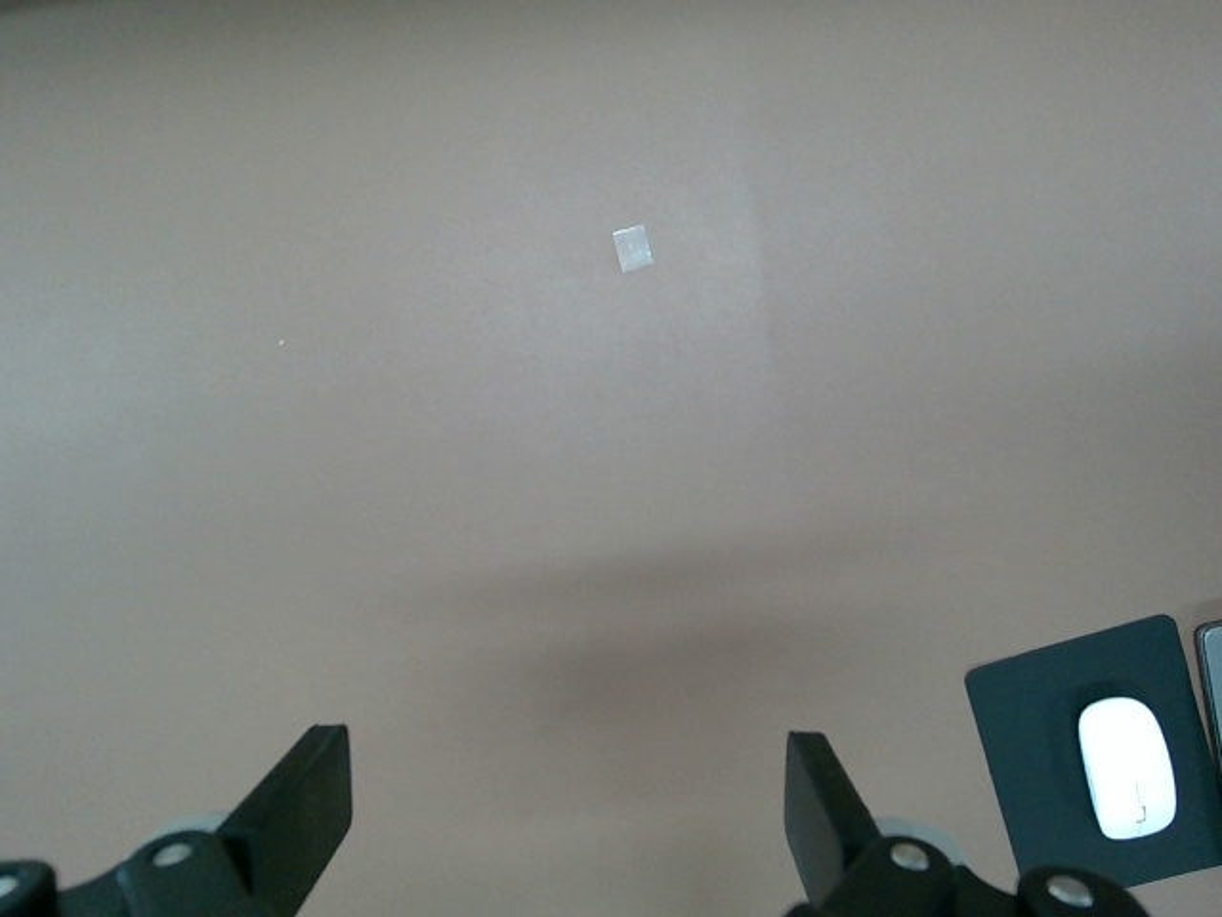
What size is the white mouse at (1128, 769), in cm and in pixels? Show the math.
Physical span: about 10.8 cm
Opposite edges: (1112, 697), (1143, 835)
Span in the image = sqrt((1143 - 1112)^2 + (835 - 697)^2) = 141 px
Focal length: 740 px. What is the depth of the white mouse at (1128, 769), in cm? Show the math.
Distance from the camera = focal length * physical span / span in the image = 740 * 10.8 / 141 = 56.7 cm
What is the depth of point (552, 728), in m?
0.59
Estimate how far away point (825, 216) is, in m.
0.54
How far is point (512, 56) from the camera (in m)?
0.54
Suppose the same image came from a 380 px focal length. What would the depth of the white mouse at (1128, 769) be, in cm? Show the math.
Distance from the camera = focal length * physical span / span in the image = 380 * 10.8 / 141 = 29.1 cm
